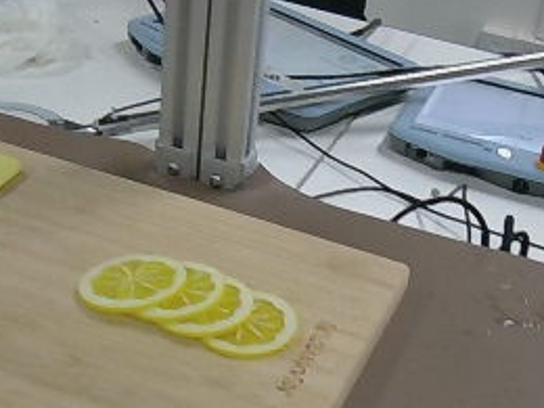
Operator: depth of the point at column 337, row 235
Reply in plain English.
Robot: The estimated depth of the point at column 337, row 235 from the camera is 658 mm.
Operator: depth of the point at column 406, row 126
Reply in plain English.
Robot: The estimated depth of the point at column 406, row 126 from the camera is 1011 mm.
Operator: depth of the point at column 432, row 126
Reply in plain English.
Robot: The estimated depth of the point at column 432, row 126 from the camera is 1013 mm.
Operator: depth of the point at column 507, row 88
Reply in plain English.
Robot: The estimated depth of the point at column 507, row 88 from the camera is 1126 mm.
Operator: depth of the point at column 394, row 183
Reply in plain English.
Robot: The estimated depth of the point at column 394, row 183 from the camera is 959 mm.
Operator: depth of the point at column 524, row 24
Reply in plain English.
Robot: The estimated depth of the point at column 524, row 24 from the camera is 2491 mm.
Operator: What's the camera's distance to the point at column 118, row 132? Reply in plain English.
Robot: The distance from the camera to the point at column 118, row 132 is 961 mm.
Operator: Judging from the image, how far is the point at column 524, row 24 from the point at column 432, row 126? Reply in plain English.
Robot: The actual distance between the point at column 524, row 24 and the point at column 432, row 126 is close to 1601 mm.
